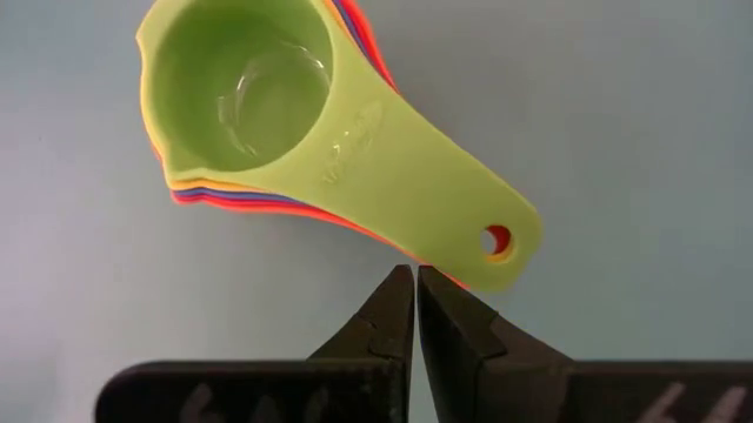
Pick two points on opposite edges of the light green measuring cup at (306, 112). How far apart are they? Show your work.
Physical size ≈ 12.1 cm
Opposite edges: (141, 55), (505, 182)
Size in pixels = √((505 − 141)² + (182 − 55)²) = 386 px
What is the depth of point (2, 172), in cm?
21.5
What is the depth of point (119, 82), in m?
0.20
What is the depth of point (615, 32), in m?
0.15
